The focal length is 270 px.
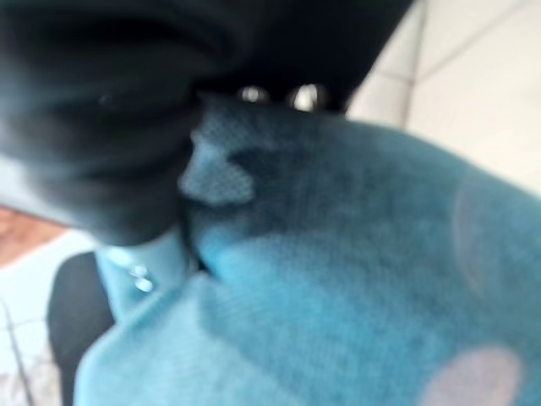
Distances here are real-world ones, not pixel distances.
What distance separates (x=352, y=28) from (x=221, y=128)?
0.045 m

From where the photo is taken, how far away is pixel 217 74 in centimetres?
6.6

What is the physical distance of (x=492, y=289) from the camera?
0.247 feet

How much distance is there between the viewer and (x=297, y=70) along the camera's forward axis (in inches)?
3.17

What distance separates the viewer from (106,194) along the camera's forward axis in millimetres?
60

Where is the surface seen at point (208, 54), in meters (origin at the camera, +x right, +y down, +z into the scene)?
(-0.010, -0.031, 0.052)

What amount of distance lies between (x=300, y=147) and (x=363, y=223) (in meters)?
0.031

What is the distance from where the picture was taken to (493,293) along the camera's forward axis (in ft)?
0.245

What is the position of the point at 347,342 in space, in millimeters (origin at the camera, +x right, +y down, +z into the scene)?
(23, 33, 69)

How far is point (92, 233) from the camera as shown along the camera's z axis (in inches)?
2.69

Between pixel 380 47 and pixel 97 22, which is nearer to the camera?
pixel 97 22

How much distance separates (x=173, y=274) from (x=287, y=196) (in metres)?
0.042

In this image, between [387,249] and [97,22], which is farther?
[387,249]

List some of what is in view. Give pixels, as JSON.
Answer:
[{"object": "teal cloth", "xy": [355, 278]}]

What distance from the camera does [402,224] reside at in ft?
0.247

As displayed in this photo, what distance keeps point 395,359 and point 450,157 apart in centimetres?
6.6

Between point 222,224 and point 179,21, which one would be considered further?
point 222,224

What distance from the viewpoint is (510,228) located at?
8.2cm
